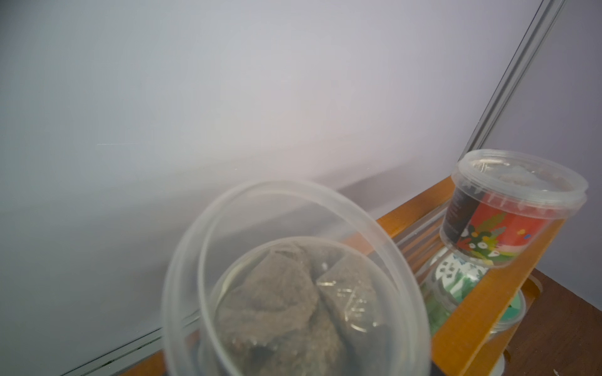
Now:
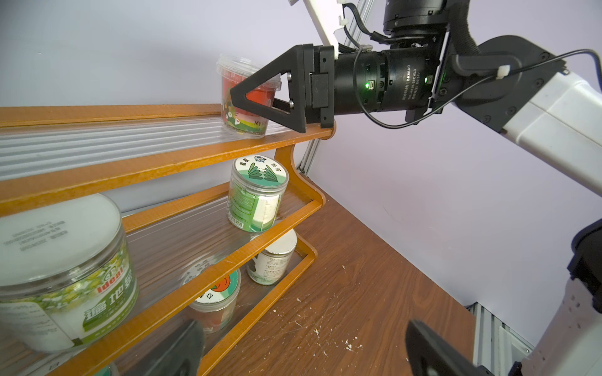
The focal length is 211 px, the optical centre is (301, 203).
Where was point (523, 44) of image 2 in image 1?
moved
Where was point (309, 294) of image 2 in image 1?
out of view
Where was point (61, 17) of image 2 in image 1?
[251, 130]
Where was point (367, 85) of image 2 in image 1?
out of view
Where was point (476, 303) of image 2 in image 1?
out of view
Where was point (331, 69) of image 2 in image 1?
out of view
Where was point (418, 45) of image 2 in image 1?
out of view
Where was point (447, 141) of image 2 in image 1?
out of view
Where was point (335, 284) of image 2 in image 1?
out of view
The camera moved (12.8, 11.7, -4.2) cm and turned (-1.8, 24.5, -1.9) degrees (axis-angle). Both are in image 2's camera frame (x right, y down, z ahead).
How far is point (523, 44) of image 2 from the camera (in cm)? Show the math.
Match in image 1: it moved, so can't triangulate
Depth ≈ 16.3 cm
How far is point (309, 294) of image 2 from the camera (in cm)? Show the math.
Match in image 1: out of view, so can't triangulate
Depth ≈ 46.6 cm
